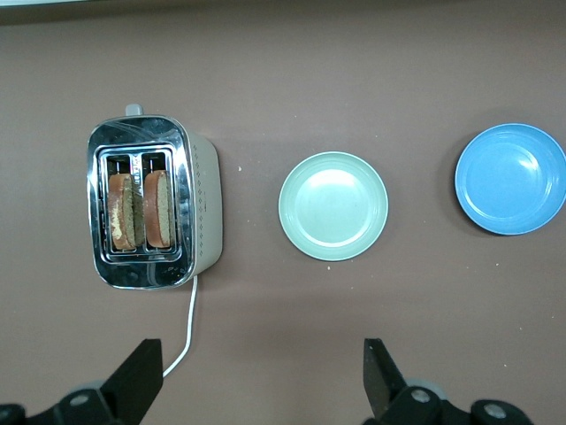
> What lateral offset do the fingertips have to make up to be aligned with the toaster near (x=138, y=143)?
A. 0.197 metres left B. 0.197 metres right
A
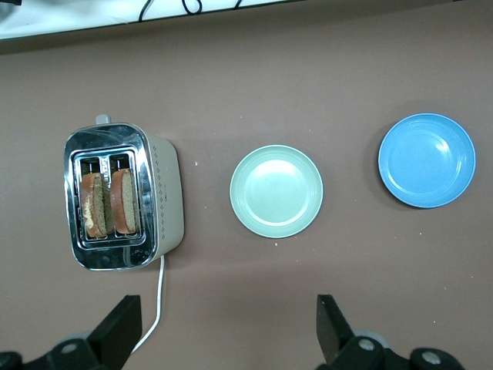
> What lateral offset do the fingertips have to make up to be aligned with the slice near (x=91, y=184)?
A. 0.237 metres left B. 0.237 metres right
A
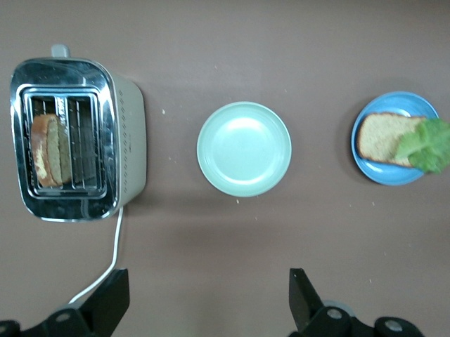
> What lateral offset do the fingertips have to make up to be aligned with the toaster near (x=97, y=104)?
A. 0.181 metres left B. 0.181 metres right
A
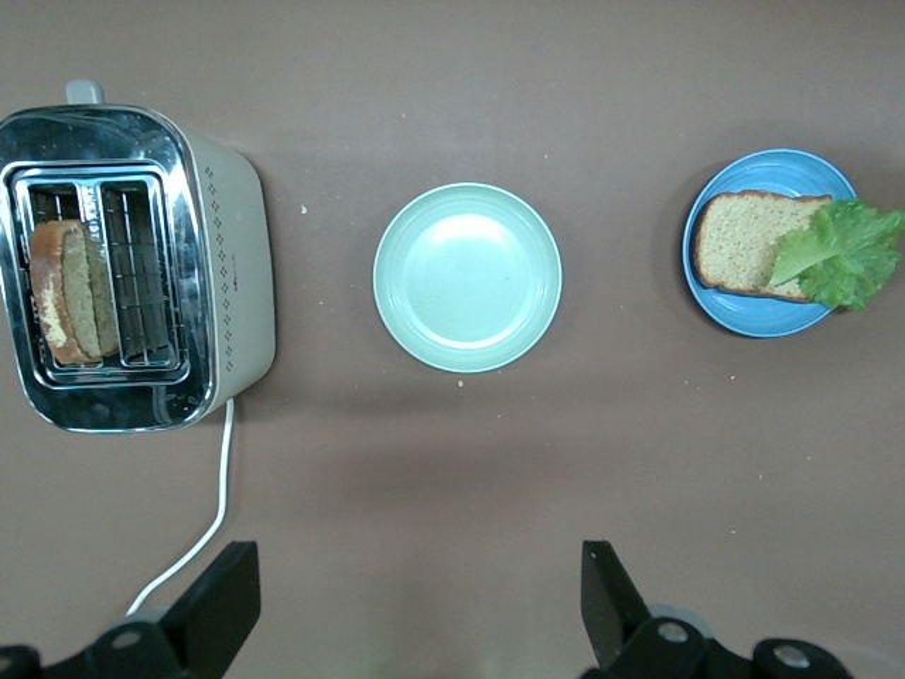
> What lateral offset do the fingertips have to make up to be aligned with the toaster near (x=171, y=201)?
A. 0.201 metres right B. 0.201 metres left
B
